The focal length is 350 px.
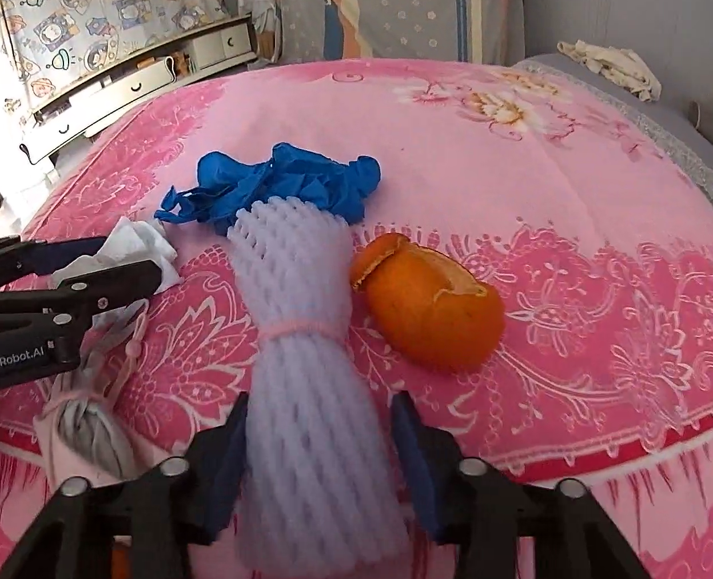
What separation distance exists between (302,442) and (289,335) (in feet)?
0.122

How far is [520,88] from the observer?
0.339 metres

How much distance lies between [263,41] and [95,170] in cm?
271.8

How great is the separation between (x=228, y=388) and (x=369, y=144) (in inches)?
7.47

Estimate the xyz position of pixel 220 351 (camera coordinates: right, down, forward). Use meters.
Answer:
(-0.057, 0.026, 0.138)

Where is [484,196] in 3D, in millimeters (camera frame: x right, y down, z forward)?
(78, -57, 198)

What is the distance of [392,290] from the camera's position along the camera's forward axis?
5.08 inches

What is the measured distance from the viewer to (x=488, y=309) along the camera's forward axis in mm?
122

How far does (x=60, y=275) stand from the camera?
124mm

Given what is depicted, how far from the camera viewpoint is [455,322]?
0.120 m

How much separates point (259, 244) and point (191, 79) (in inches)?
106.95

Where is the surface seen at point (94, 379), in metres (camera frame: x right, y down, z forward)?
(-0.102, 0.034, 0.106)

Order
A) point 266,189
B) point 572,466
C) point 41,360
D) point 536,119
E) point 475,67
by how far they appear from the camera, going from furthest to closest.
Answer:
point 475,67 > point 536,119 > point 266,189 > point 572,466 > point 41,360

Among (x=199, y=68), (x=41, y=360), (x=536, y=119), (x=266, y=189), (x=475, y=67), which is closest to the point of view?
(x=41, y=360)

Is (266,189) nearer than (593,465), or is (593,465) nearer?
(593,465)

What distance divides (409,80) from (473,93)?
0.071 metres

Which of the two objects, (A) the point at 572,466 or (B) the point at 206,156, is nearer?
(A) the point at 572,466

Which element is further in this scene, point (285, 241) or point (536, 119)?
point (536, 119)

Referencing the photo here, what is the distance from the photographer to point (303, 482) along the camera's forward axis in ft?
0.276

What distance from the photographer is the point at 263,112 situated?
289 millimetres

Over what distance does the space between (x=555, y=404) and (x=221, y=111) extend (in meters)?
0.360

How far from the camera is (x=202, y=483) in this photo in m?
0.067

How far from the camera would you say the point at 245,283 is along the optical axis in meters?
0.136
